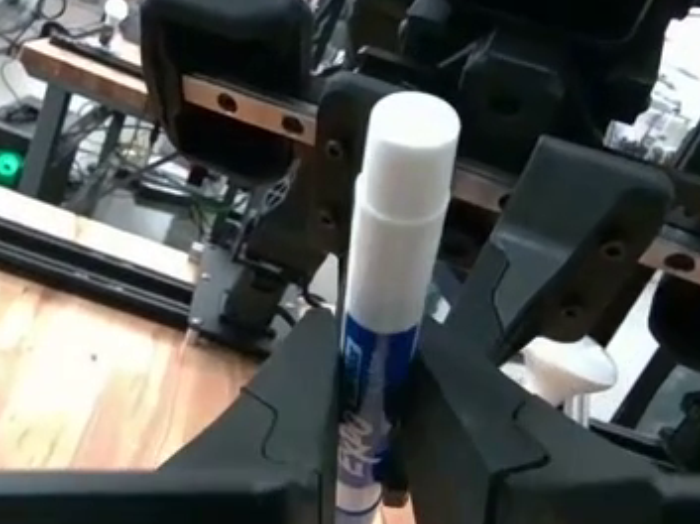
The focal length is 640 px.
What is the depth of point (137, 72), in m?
1.706
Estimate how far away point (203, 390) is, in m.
0.600
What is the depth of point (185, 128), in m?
0.188
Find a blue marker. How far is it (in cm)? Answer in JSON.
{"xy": [413, 130], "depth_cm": 7.0}
